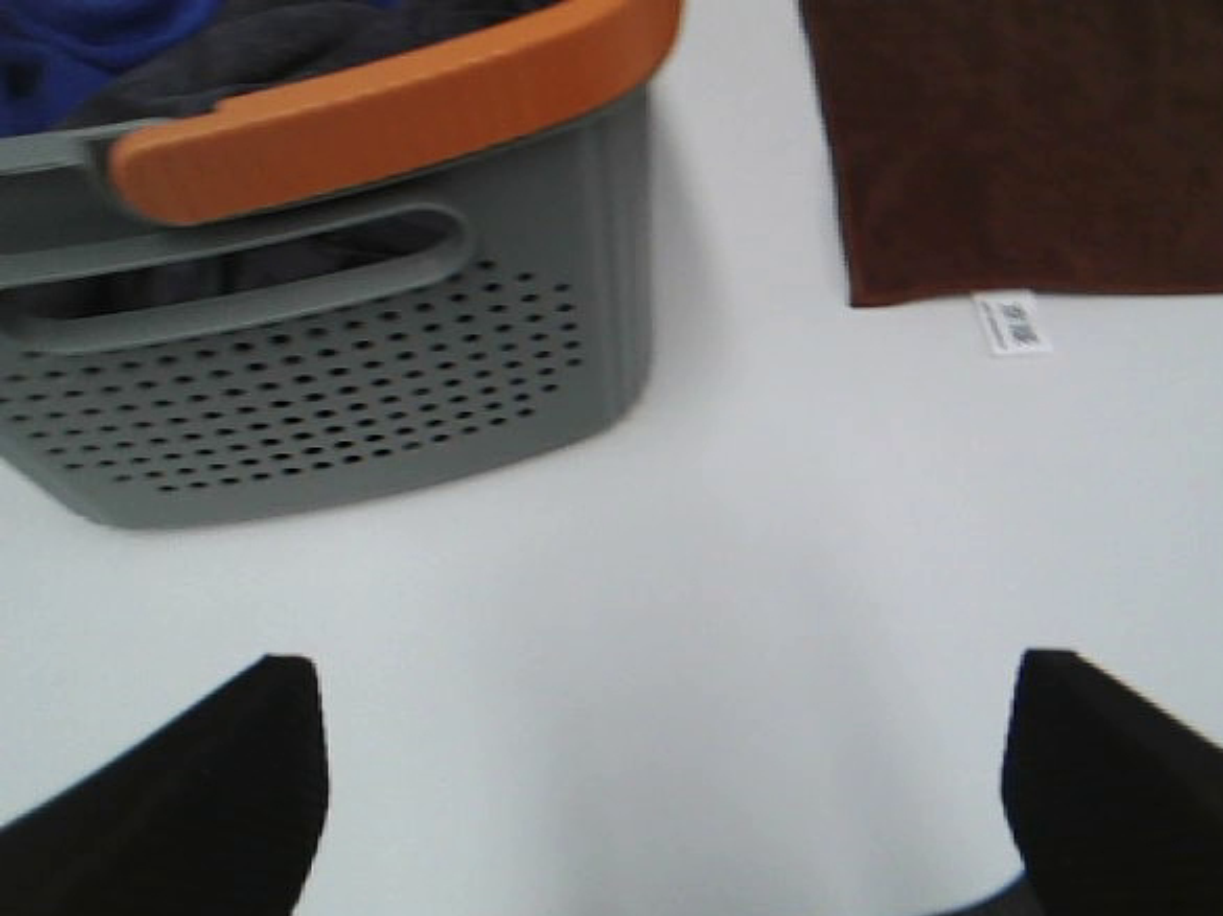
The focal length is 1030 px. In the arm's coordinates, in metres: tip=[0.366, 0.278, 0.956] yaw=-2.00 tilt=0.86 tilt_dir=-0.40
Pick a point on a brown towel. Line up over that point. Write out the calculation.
Brown towel: pixel (1037, 145)
Where the gripper would land: (668, 910)
Gap right in the image: about 0.169 m
Gap up in the image: about 0.327 m
Image right, in the arm's axes = (cos(yaw), sin(yaw)) = (cos(-2.00), sin(-2.00)) = (-0.416, -0.909)
Image up, in the arm's axes = (-sin(yaw), cos(yaw)) = (0.909, -0.416)
Move = gap right * image right + gap up * image up = 0.169 * (-0.416, -0.909) + 0.327 * (0.909, -0.416) = (0.227, -0.290) m
Goal = tip + move = (0.366, 0.278) + (0.227, -0.290) = (0.593, -0.012) m
Distance to move = sqrt(0.227^2 + (-0.290)^2) = 0.368 m
Already lined up (within 0.02 m)? 0.368 >= 0.02, so no
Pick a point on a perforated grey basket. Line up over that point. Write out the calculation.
Perforated grey basket: pixel (463, 356)
Where the gripper would land: (668, 910)
Gap right in the image: about -0.066 m
Gap up in the image: about 0.154 m
Image right, in the arm's axes = (cos(yaw), sin(yaw)) = (cos(-2.00), sin(-2.00)) = (-0.416, -0.909)
Image up, in the arm's axes = (-sin(yaw), cos(yaw)) = (0.909, -0.416)
Move = gap right * image right + gap up * image up = -0.066 * (-0.416, -0.909) + 0.154 * (0.909, -0.416) = (0.167, -0.004) m
Goal = tip + move = (0.366, 0.278) + (0.167, -0.004) = (0.533, 0.274) m
Distance to move = sqrt(0.167^2 + (-0.004)^2) = 0.167 m
Already lined up (within 0.02 m)? 0.167 >= 0.02, so no
